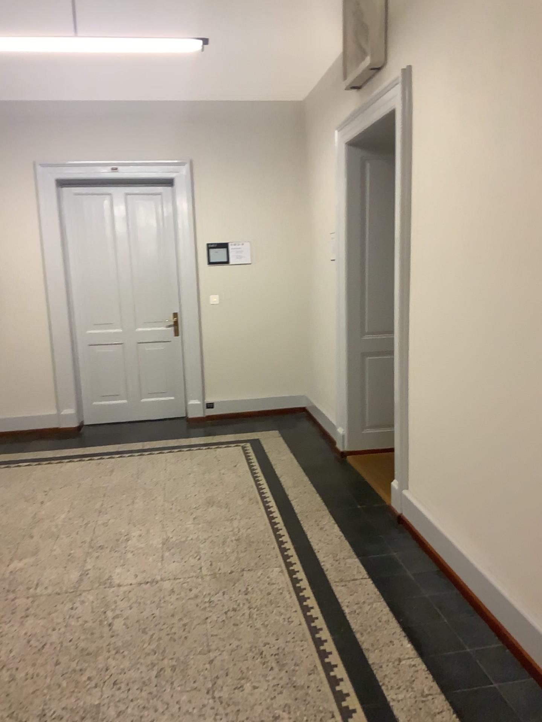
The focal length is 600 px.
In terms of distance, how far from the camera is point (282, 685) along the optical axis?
2.17 metres

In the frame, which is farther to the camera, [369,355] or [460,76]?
[369,355]

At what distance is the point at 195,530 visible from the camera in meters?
3.42

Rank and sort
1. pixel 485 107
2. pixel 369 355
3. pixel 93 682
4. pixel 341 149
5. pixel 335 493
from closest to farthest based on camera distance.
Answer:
pixel 93 682
pixel 485 107
pixel 335 493
pixel 341 149
pixel 369 355

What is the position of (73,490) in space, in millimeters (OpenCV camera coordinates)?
(-1333, 935, 4062)

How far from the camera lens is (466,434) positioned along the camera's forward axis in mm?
2732

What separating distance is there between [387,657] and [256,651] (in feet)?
1.65

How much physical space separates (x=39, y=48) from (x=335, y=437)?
10.9 ft

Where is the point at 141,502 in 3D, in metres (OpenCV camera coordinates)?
(-0.83, 0.96, 3.85)

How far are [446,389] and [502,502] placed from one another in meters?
0.68

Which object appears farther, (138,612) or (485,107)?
(138,612)

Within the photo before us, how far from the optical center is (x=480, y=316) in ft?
8.33

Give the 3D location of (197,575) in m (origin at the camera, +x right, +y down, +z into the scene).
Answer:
(-0.35, 1.09, 2.94)

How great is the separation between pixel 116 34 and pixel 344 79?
1631mm

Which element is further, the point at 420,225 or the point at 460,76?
the point at 420,225

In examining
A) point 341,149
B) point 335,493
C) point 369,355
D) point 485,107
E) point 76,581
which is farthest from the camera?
point 369,355

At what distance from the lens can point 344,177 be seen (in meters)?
4.30

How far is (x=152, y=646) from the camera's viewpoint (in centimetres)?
241

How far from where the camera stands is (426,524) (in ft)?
10.5

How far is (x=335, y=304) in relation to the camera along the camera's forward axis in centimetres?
462

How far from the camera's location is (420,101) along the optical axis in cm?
304

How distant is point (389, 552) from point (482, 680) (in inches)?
37.1

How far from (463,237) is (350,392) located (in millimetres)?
2103
